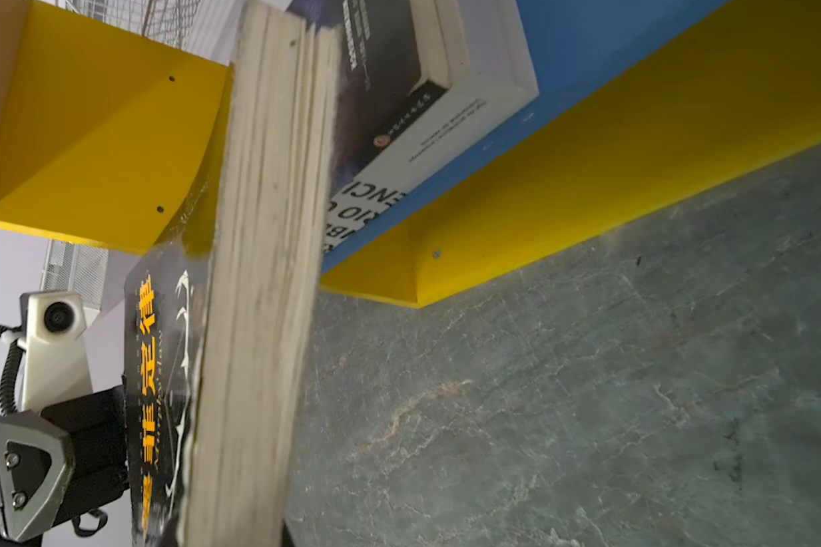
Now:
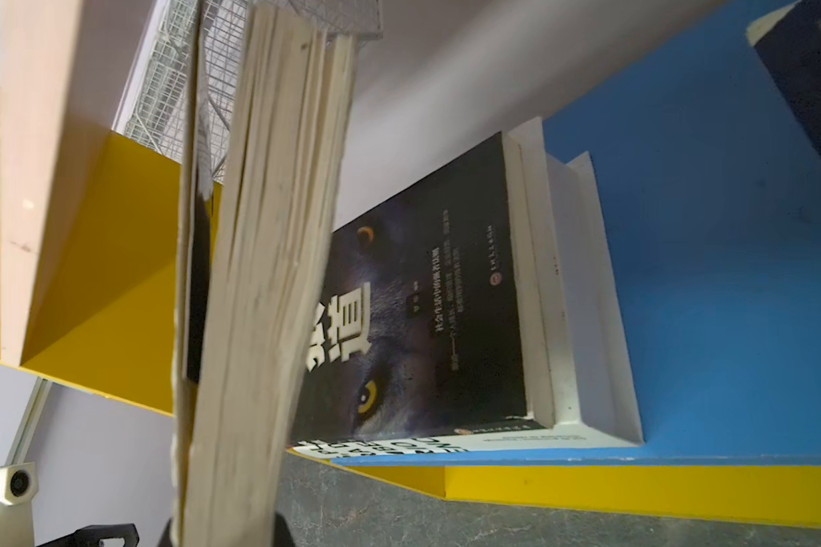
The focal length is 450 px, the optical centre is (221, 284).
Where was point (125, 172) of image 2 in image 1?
[54, 36]
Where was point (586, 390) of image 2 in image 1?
[476, 48]
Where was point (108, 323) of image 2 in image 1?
[59, 173]
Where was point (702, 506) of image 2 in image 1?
[631, 204]
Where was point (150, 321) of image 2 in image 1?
[101, 168]
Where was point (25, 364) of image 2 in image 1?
out of view
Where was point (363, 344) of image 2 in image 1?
hidden
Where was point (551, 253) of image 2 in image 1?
out of view
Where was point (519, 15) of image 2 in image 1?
out of view
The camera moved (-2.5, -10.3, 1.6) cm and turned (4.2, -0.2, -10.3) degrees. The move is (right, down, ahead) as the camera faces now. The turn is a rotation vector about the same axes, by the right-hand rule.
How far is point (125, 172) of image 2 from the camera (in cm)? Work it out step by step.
In image 1: (54, 36)
Lens distortion: small, but non-square pixels can throw off triangulation
Estimated depth ≈ 37.8 cm
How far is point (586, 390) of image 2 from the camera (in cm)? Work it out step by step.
In image 1: (476, 48)
Lens distortion: small, but non-square pixels can throw off triangulation
Estimated depth ≈ 18.7 cm
